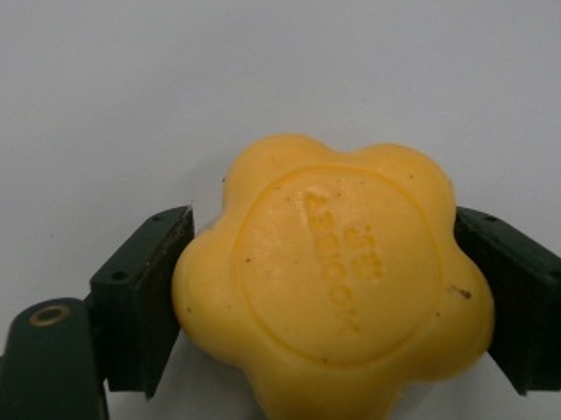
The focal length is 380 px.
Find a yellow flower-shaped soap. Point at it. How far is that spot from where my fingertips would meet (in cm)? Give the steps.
Where the fingertips would meet: pixel (313, 235), depth ≈ 11.4 cm
Yellow flower-shaped soap: pixel (333, 284), depth ≈ 6.4 cm
Ahead = object depth - fingertip depth = 6.4 - 11.4 = -5.0 cm
Right of the fingertips ≈ -0.1 cm
Down from the fingertips ≈ 0.5 cm
Total distance = sqrt(ahead^2 + right^2 + down^2) = sqrt((-5.0)^2 + (-0.1)^2 + 0.5^2) = 5.0 cm
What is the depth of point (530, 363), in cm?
6.8
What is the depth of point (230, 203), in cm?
7.4
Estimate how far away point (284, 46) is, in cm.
13.4
